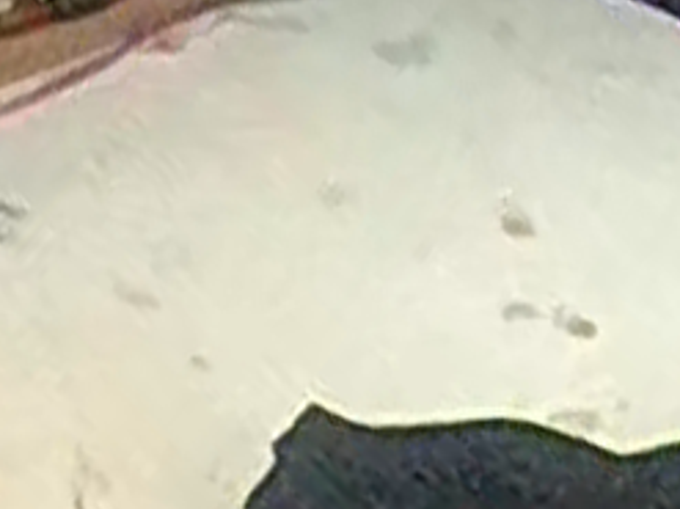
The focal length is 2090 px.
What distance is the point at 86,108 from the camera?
0.708 m

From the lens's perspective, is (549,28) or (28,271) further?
(549,28)

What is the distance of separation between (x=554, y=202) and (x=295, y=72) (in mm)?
112

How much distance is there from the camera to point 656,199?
0.679 meters

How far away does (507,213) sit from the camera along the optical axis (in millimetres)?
659

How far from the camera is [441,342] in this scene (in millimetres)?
594

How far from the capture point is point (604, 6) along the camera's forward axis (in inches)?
32.11

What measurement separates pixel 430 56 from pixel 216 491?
26.6 centimetres

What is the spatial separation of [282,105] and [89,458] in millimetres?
210

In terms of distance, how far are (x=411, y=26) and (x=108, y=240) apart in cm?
18.6

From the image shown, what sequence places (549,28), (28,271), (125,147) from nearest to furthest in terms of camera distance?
(28,271) < (125,147) < (549,28)

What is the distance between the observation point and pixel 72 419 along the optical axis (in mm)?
549

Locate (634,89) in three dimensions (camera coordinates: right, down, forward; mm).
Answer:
(104, -59, 753)

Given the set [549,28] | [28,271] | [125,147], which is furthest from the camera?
[549,28]

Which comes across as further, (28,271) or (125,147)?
(125,147)

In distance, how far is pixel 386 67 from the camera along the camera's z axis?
0.738 m

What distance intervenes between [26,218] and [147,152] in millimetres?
56

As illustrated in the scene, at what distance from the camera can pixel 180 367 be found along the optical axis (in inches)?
22.65

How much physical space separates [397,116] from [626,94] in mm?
89

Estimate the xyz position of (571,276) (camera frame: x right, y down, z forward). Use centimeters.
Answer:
(6.9, 0.6, 63.2)

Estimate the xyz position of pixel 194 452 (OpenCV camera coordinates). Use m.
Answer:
(-0.038, 0.051, 0.540)

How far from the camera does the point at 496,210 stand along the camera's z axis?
2.163 feet
